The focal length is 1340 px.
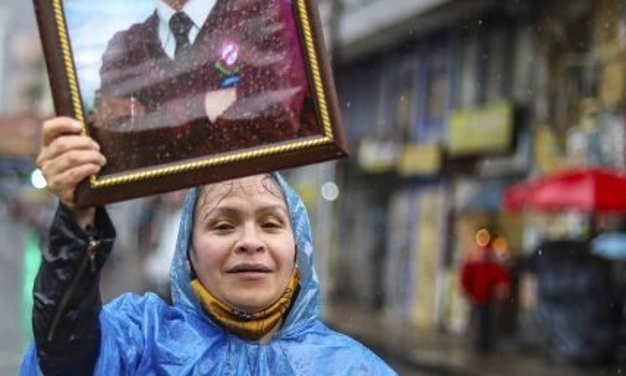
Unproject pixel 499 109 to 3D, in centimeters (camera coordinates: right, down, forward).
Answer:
(285, -120, 2085)

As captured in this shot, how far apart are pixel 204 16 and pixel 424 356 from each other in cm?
1547

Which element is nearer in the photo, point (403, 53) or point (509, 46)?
point (509, 46)

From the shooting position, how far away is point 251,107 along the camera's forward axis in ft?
9.14

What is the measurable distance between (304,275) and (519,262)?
52.5 feet

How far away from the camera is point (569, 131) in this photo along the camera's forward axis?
62.9ft

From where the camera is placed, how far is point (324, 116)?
279 cm

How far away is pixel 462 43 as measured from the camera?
77.5 feet

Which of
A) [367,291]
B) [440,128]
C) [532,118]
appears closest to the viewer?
[532,118]

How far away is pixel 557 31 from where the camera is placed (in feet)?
64.2

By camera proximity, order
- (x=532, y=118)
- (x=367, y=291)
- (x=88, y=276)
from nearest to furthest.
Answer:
(x=88, y=276)
(x=532, y=118)
(x=367, y=291)

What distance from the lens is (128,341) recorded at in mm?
2799

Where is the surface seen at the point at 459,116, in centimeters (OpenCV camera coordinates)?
(245, -119, 2273)

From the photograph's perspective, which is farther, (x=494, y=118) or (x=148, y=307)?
(x=494, y=118)

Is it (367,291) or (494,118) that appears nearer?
(494,118)

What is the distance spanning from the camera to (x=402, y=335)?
2150 centimetres

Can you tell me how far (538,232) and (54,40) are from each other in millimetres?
18135

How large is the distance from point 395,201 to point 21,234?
32463mm

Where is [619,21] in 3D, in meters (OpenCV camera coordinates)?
(3.90, -2.13, 17.47)

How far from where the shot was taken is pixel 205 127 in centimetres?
274

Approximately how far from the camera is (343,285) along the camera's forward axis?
3135cm

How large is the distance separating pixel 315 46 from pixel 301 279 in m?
0.53

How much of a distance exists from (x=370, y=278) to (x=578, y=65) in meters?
11.6
